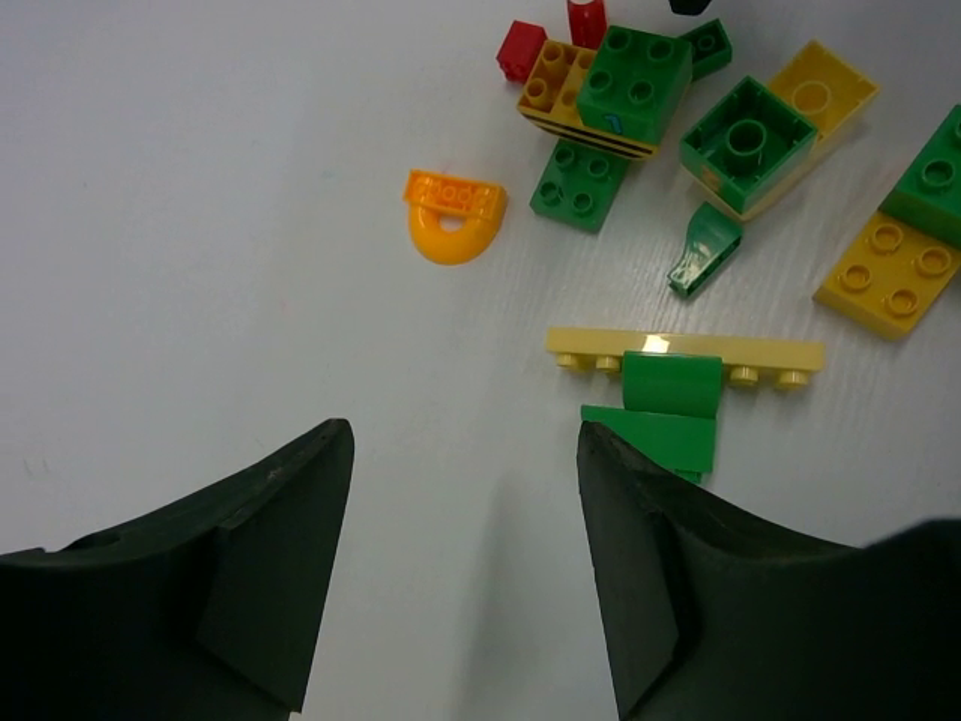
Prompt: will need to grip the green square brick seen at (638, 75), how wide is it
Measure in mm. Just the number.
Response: 35

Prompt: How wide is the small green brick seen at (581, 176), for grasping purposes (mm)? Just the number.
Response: 32

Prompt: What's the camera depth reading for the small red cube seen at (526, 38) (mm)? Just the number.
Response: 261

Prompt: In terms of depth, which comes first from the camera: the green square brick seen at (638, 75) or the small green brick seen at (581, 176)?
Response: green square brick

